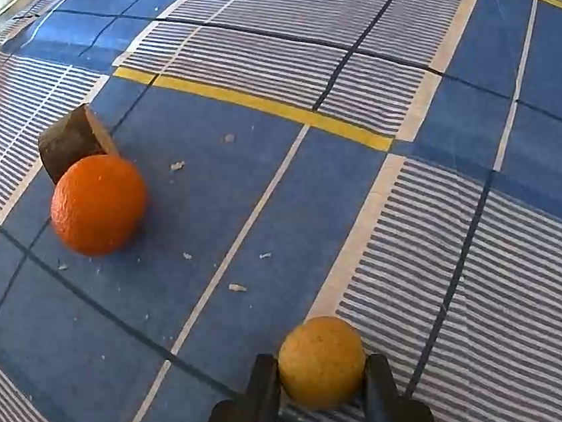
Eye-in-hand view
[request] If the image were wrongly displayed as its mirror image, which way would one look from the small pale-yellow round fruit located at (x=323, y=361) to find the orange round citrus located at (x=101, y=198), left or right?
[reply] right
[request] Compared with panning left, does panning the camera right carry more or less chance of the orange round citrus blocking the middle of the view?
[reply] less
